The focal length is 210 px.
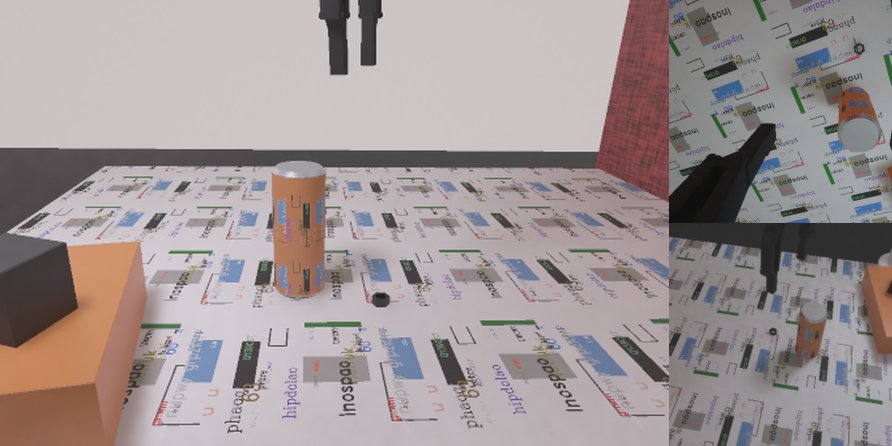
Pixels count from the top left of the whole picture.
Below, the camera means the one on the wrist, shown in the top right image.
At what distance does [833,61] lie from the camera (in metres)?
0.349

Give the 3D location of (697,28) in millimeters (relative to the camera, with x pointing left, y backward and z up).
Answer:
(131, -396, 138)

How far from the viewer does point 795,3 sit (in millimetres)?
335

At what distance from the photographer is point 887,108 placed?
0.350 meters

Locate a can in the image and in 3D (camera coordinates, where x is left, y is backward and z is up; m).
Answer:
[857,121], at (-0.090, -0.237, -0.011)

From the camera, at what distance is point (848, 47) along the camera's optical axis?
1.097 feet

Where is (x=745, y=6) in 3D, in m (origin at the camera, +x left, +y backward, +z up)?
(0.051, -0.359, 0.167)

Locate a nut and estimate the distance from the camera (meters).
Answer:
(860, 52), 0.323 meters

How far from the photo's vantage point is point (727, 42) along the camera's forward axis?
39.0 cm

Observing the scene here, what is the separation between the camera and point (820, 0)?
0.323 metres

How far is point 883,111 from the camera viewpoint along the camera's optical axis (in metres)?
0.354

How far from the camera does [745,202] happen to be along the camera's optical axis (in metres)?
0.515
